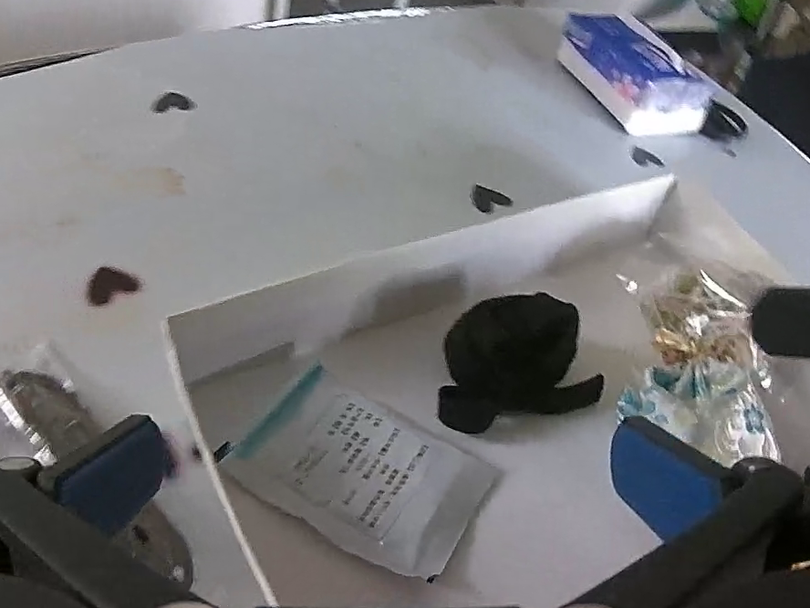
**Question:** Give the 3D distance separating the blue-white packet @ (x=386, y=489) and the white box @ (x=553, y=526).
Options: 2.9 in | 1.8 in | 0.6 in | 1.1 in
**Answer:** 2.9 in

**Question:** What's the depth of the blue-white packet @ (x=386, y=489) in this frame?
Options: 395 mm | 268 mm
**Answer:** 268 mm

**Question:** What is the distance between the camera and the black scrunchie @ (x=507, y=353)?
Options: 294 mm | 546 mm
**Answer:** 294 mm

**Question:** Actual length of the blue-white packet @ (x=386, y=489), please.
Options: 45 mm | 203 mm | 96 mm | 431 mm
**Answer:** 96 mm

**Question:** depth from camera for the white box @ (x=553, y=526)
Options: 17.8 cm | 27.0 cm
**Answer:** 27.0 cm

